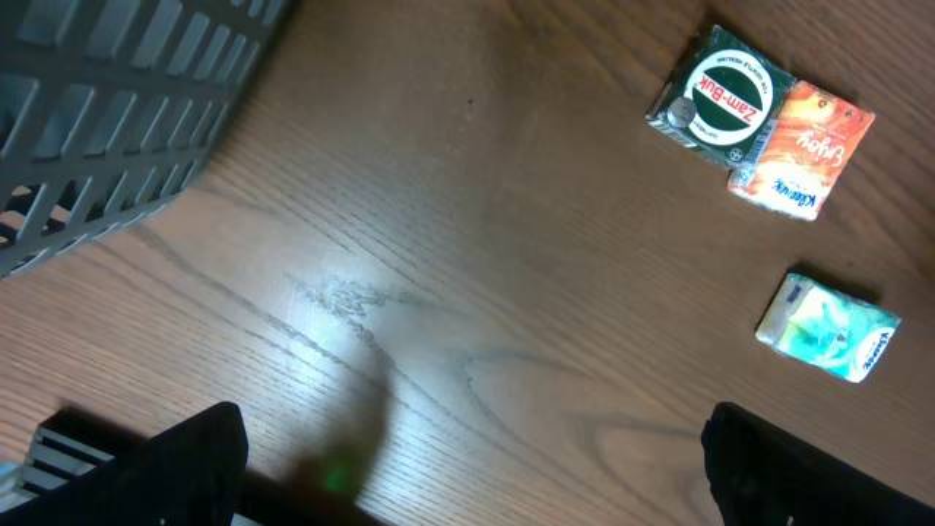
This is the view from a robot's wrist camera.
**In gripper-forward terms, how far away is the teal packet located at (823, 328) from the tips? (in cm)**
19.6

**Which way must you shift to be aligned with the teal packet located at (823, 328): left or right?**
right

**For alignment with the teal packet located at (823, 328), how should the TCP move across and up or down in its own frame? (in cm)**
23.8 right / 10.6 down

